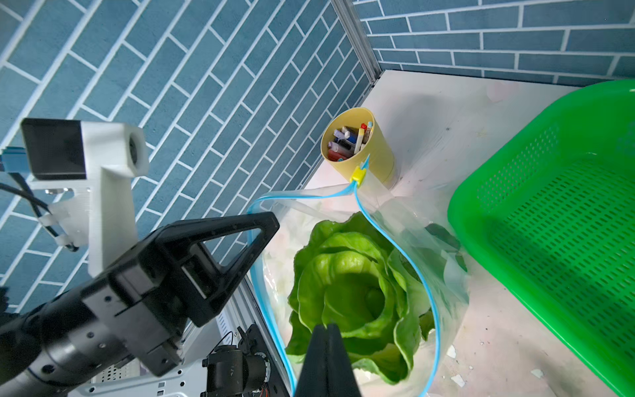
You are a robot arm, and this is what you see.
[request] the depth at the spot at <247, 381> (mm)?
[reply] 447
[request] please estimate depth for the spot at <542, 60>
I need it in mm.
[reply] 394
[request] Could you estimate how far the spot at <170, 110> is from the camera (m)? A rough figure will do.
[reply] 0.46
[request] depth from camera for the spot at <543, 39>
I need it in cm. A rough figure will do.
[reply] 37
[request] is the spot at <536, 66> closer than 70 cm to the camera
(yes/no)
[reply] Yes.
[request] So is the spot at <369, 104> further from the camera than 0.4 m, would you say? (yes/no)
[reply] Yes.
